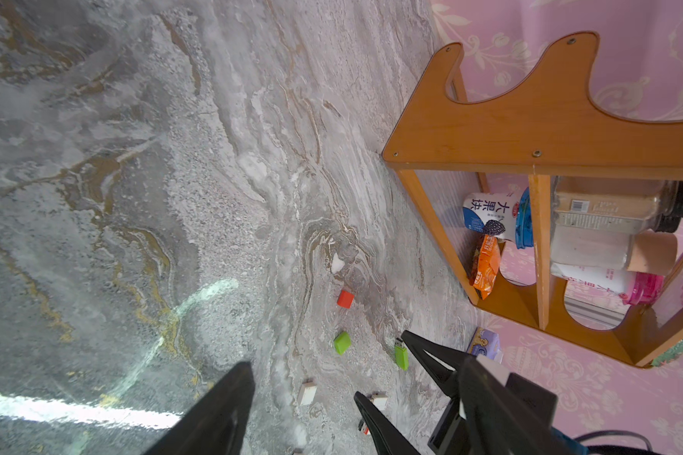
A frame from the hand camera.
The cap at (653, 257) within 7.4 inches of the fingers' ends? Answer: No.
